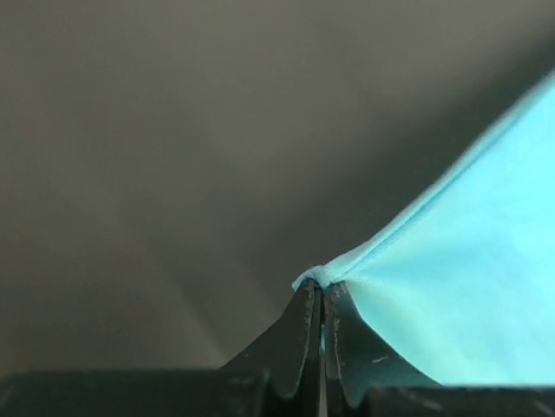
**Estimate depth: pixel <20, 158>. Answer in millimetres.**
235

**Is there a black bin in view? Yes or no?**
no

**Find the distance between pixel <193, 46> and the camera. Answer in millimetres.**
243

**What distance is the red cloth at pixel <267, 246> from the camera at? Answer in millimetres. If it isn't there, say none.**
none

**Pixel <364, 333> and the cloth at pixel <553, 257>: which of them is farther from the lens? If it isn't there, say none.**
cloth at pixel <553, 257>

